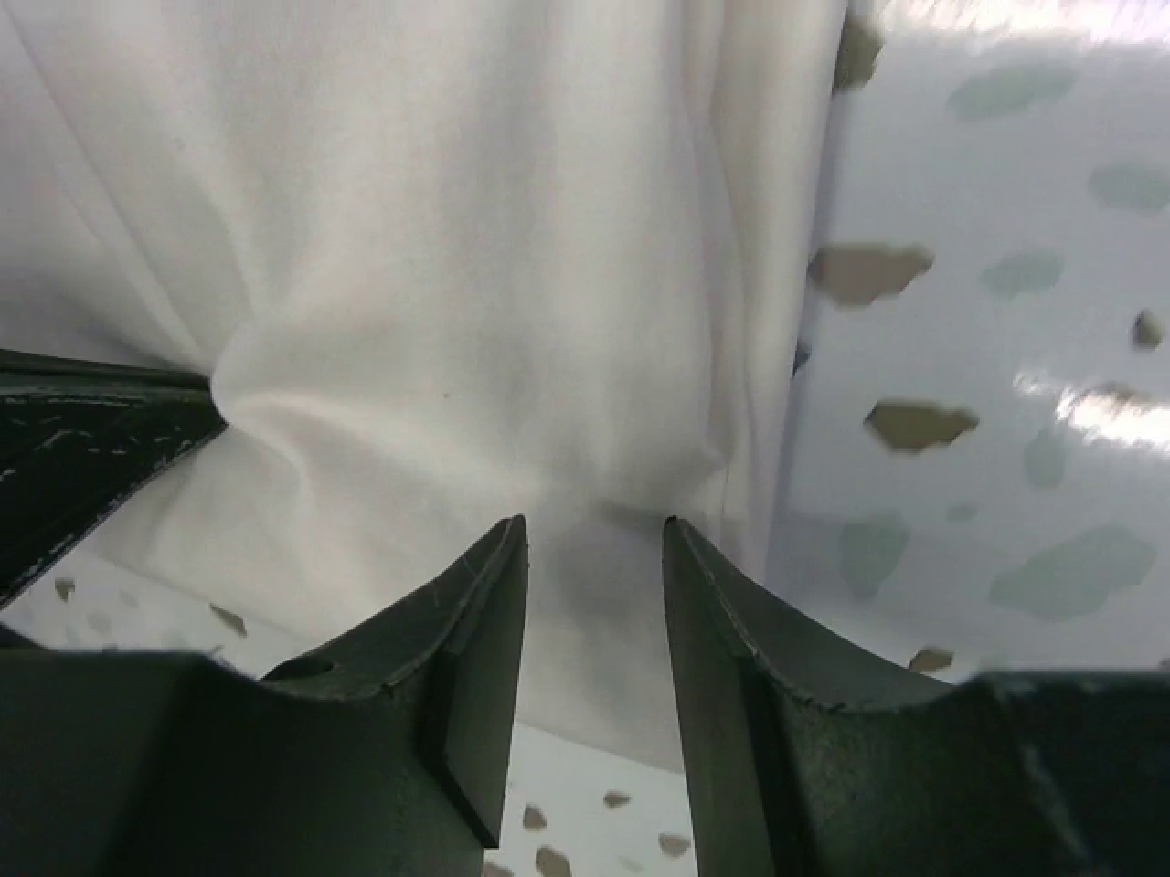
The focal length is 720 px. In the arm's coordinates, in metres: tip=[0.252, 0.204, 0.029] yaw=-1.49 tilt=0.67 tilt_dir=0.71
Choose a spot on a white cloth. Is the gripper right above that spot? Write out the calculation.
White cloth: pixel (472, 251)
Where the gripper would land: (623, 506)
Gap right in the image ≈ -0.035 m
Gap up in the image ≈ 0.055 m
Image right, in the arm's axes = (cos(yaw), sin(yaw)) = (cos(-1.49), sin(-1.49)) = (0.081, -0.997)
Image up, in the arm's axes = (-sin(yaw), cos(yaw)) = (0.997, 0.081)
Move = gap right × image right + gap up × image up = -0.035 × (0.081, -0.997) + 0.055 × (0.997, 0.081) = (0.052, 0.039) m
New position = tip + move = (0.252, 0.204) + (0.052, 0.039) = (0.304, 0.243) m
Length of the move = √(0.052² + 0.039²) = 0.065 m
Lined up (within 0.02 m)? 0.065 ≥ 0.02, so no
